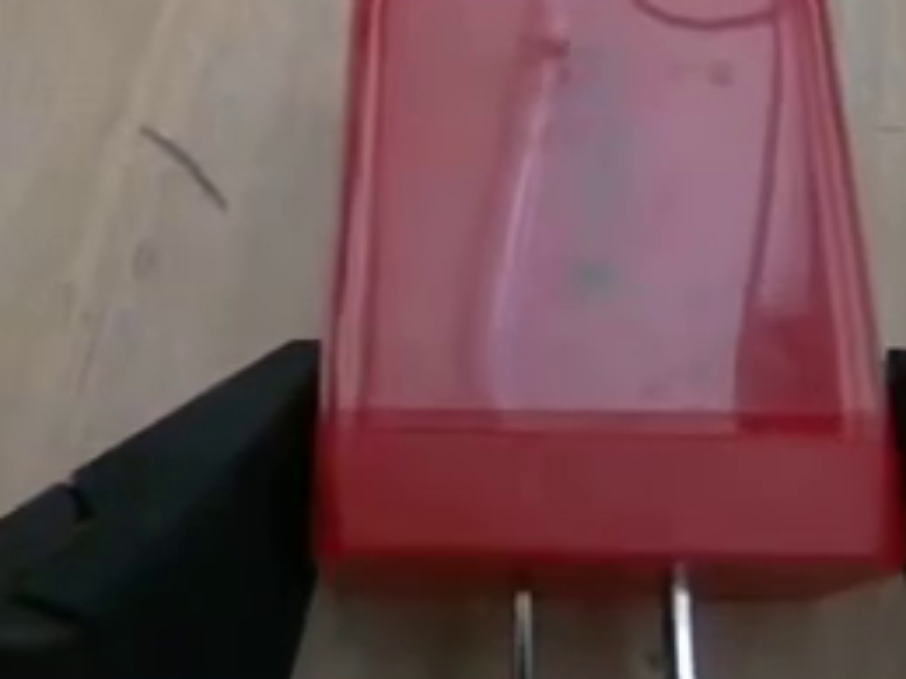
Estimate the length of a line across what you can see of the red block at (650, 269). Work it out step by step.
Real size ≈ 4.3 cm
Edge pixels: (340, 258), (864, 277)
Size in pixels = sqrt((864 - 340)^2 + (277 - 258)^2) = 524 px
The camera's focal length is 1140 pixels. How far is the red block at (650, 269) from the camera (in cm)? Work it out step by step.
Depth = focal length * real size / size in pixels = 1140 * 4.3 / 524 = 9.4 cm
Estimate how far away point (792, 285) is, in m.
0.092
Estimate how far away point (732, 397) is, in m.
0.088
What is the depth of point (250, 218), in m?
0.119
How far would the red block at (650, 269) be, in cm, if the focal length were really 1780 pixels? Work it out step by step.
Depth = focal length * real size / size in pixels = 1780 * 4.3 / 524 = 14.6 cm
